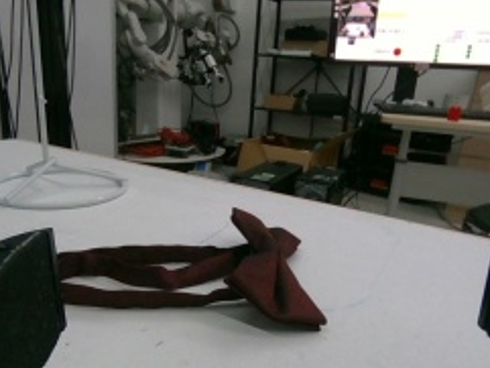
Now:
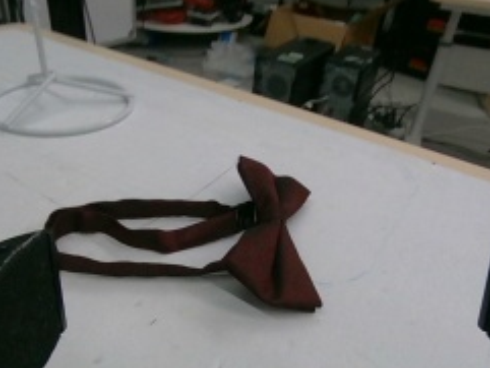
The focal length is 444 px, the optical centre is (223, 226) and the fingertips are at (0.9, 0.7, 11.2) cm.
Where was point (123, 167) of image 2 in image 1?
[120, 229]
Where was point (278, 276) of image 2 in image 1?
[282, 296]
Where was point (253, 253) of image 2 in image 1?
[255, 271]
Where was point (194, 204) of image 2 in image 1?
[192, 248]
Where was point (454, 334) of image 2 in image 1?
[459, 344]
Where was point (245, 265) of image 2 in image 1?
[248, 280]
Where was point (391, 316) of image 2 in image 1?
[395, 332]
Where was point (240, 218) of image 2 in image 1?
[238, 257]
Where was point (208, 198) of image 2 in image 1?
[205, 244]
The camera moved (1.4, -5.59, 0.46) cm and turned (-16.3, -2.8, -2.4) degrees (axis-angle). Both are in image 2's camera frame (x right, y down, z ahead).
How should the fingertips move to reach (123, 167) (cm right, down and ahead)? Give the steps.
In image 1: (120, 229)
Lens distortion: small
Corrected for the turn = (120, 229) rotated by (16.3, 2.8, 2.4) degrees = (142, 96)
Shift in y = 96 - 167 = -71 px
Pixels from centre = 96 - 226 = -130 px
Depth = (focal length × move down - pixels from centre × move ahead) / shift = (444 × (-5.59) - (-130) × 0.46) / (-71) = (-2481.96 - (-59.8)) / (-71) = -2422.16 / (-71) = 34.1 cm
Right of the camera = (x - centre x) × depth / focal length = (123 - 223) × 34.1 / 444 = -7.7 cm
Down from the camera = (y - centre y) × depth / focal length = (167 - 226) × 34.1 / 444 = -4.5 cm
From the fingertips = (right, down, depth) - fingertips = (-7.7, -4.5, 34.1) - (0.9, 0.7, 11.2) = (-8.6, -5.2, 22.9) cm
Between the fingers? no
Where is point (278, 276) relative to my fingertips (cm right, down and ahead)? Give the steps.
In image 1: (282, 296)
Lens distortion: small
Corrected for the turn = (282, 296) rotated by (16.3, 2.8, 2.4) degrees = (304, 172)
Shift in y = 172 - 276 = -104 px
Pixels from centre = 172 - 226 = -54 px
Depth = (focal length × move down - pixels from centre × move ahead) / shift = (444 × (-5.59) - (-54) × 0.46) / (-104) = (-2481.96 - (-24.84)) / (-104) = -2457.12 / (-104) = 23.6 cm
Right of the camera = (x - centre x) × depth / focal length = (278 - 223) × 23.6 / 444 = 2.9 cm
Down from the camera = (y - centre y) × depth / focal length = (276 - 226) × 23.6 / 444 = 2.7 cm
From the fingertips = (right, down, depth) - fingertips = (2.9, 2.7, 23.6) - (0.9, 0.7, 11.2) = (2.0, 2.0, 12.4) cm
Between the fingers? no
